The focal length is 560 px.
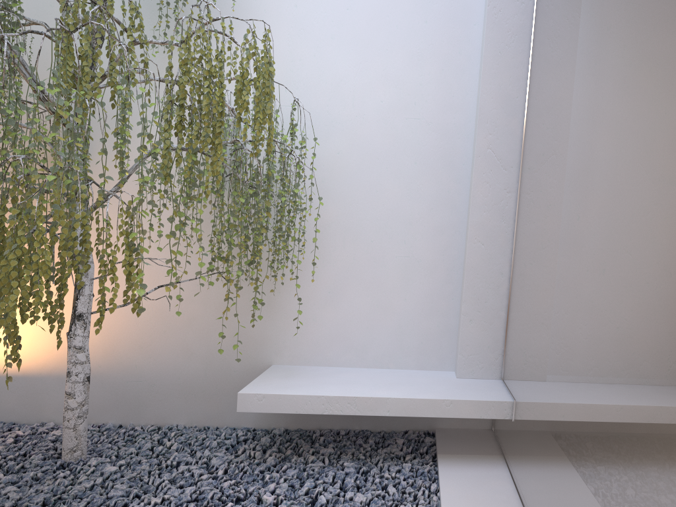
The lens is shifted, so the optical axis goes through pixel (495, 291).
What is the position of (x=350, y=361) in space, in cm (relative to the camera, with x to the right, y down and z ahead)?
(-92, 46, 360)

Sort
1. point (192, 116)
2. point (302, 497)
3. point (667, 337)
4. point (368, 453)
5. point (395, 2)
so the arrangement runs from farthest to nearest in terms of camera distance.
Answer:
point (395, 2)
point (368, 453)
point (302, 497)
point (192, 116)
point (667, 337)

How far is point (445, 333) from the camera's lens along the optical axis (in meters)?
3.67

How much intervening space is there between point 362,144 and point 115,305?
5.90 feet

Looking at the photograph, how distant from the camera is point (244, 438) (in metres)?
3.35

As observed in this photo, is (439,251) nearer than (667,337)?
No

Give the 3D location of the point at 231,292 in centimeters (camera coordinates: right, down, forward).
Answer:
(-156, 1, 330)

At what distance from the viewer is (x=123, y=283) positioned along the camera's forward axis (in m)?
3.38

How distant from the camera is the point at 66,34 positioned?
2061 millimetres

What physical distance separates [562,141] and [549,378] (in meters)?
1.02

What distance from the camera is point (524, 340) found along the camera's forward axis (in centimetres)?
292

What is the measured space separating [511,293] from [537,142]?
933mm

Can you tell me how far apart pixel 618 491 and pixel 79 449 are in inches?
113

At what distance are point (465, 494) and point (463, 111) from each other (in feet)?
7.58

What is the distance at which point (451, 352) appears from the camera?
12.1ft

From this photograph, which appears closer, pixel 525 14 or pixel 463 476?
pixel 463 476

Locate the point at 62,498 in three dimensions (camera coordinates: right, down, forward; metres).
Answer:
(-1.91, 0.93, 2.48)

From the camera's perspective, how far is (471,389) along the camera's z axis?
3.25 meters

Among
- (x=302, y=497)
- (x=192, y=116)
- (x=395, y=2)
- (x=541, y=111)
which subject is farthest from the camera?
(x=395, y=2)

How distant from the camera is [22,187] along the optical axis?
6.32 feet

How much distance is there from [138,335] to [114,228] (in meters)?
0.67

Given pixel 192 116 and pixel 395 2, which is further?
pixel 395 2

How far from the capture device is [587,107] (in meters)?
2.07
